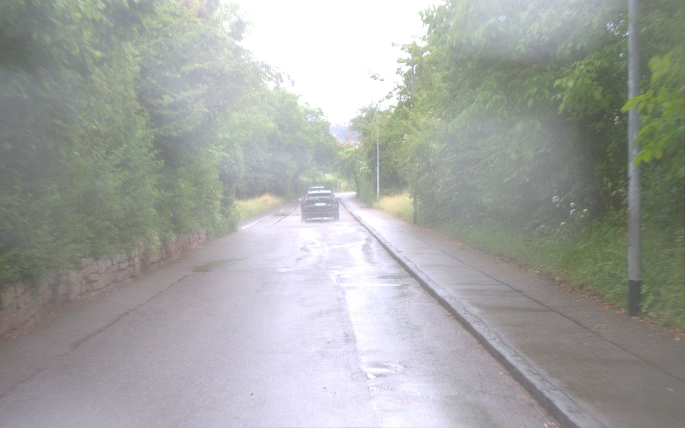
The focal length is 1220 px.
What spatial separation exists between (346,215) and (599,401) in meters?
47.7

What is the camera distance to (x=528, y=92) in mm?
17150

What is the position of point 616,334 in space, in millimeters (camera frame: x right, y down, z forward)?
(2641, 1189, 11694)

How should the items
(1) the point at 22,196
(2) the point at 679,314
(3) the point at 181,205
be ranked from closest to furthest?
(2) the point at 679,314, (1) the point at 22,196, (3) the point at 181,205

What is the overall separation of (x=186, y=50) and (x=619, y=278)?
11.8 m

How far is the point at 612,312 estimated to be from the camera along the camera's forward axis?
13517 millimetres

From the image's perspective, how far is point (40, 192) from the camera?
13581 mm

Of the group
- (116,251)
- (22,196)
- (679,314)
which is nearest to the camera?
(679,314)

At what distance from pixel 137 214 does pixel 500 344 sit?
9034 millimetres

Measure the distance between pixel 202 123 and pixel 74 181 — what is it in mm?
8206

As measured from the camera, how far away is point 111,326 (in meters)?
14.6

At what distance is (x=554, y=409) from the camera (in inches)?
333

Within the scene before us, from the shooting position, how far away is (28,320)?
13345 mm

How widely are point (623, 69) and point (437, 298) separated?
4260mm

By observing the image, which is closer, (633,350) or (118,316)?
(633,350)

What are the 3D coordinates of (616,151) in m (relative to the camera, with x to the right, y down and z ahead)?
(4.04, -0.85, 17.86)

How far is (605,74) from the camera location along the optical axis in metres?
15.8

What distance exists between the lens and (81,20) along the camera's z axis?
1092 centimetres

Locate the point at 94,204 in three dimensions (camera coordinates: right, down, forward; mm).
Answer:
(-3239, -66, 16104)

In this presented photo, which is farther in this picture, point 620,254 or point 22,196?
point 620,254

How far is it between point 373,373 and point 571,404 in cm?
266

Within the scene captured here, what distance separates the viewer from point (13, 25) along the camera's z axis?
10914 millimetres

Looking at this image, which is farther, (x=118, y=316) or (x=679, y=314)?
(x=118, y=316)
